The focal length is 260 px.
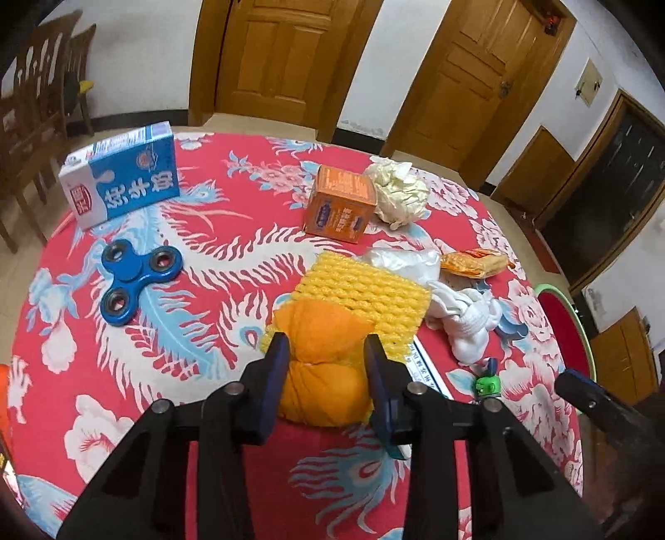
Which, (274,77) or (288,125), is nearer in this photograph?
(274,77)

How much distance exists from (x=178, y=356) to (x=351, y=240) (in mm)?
160

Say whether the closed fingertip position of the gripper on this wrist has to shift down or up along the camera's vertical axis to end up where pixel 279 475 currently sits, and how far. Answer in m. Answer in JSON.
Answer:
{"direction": "down", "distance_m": 0.073}

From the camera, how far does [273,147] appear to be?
0.940 feet

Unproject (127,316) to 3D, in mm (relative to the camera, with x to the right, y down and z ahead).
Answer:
(-126, 26, 121)

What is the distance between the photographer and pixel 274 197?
229mm

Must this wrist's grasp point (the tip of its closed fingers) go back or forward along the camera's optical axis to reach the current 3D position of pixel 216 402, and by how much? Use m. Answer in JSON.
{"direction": "back", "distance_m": 0.062}

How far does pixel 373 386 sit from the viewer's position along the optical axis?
92mm

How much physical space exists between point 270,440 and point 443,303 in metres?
0.138

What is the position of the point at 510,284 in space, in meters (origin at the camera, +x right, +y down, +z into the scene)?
(0.226, 0.012, 0.262)

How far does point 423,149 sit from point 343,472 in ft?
7.161

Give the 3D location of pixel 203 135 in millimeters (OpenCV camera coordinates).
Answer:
(-167, -185, 271)

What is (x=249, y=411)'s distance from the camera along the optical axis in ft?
0.229

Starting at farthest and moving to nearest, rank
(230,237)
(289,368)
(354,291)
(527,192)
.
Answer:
1. (527,192)
2. (230,237)
3. (354,291)
4. (289,368)

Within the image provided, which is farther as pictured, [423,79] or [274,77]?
[274,77]

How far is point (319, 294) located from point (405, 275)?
0.069 m

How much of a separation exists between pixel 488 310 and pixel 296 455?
0.165 metres

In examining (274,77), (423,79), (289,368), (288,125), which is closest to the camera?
(289,368)

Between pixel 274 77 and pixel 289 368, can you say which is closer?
pixel 289 368

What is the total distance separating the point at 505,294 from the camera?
247 mm

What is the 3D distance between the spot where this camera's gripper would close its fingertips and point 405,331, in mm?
41

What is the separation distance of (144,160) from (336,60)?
1650mm

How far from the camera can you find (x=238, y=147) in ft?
0.886

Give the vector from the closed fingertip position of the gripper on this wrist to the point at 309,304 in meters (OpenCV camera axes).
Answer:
(-0.010, -0.019, 0.001)

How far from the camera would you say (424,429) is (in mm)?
59

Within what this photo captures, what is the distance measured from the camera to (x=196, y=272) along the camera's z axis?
0.162 meters

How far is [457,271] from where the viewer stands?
0.681 feet
